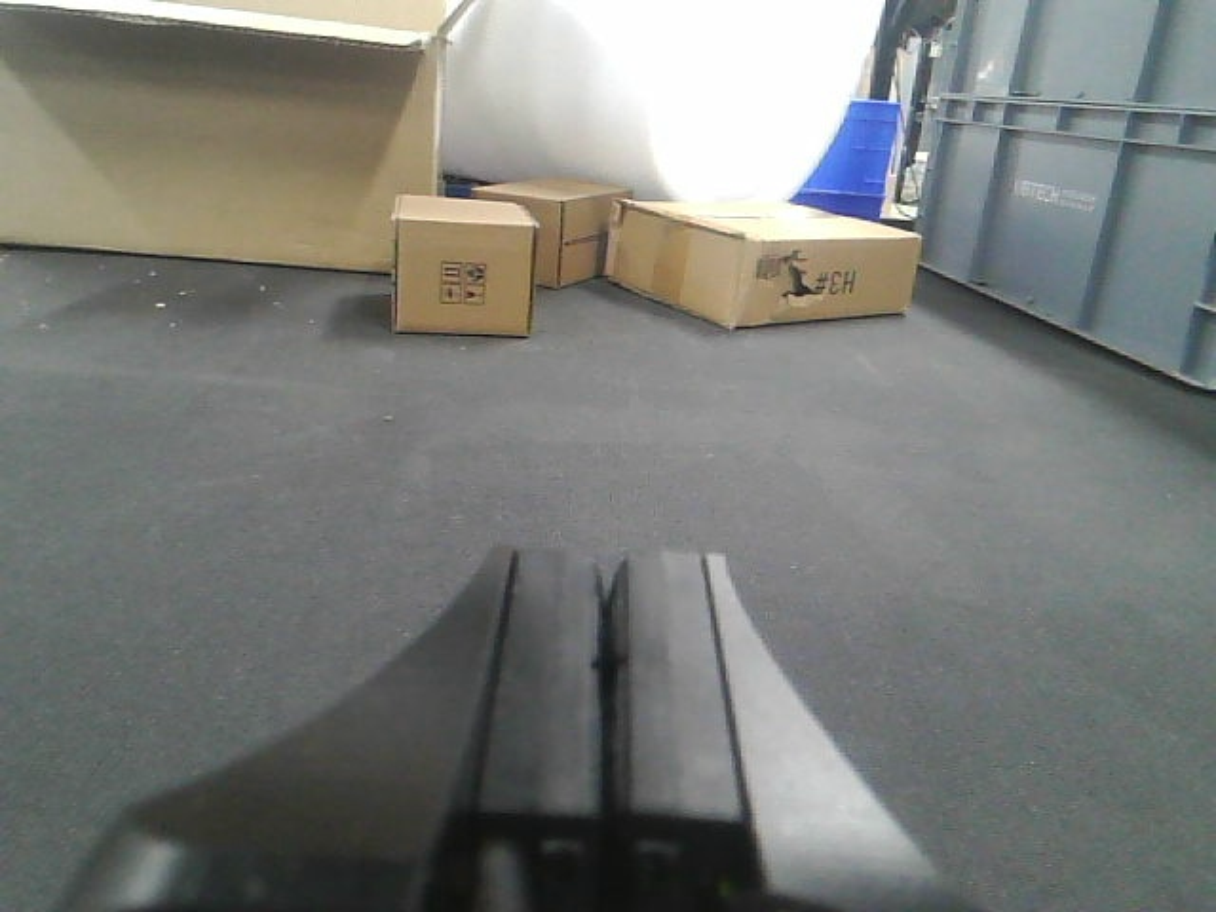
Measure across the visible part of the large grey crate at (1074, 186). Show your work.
Actual size ≈ 22.1 cm
Endpoints: (1066, 328), (1080, 104)
Apparent size = √((1080 - 1066)² + (328 - 104)²) = 224 px
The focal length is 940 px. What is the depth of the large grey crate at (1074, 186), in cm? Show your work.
Distance from the camera = focal length · actual size / apparent size = 940 · 22.1 / 224 = 92.7 cm
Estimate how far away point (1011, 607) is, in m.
0.432
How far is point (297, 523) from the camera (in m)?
0.450
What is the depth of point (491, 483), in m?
0.509
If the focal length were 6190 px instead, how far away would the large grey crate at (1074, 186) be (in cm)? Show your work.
Distance from the camera = focal length · actual size / apparent size = 6190 · 22.1 / 224 = 610.7 cm
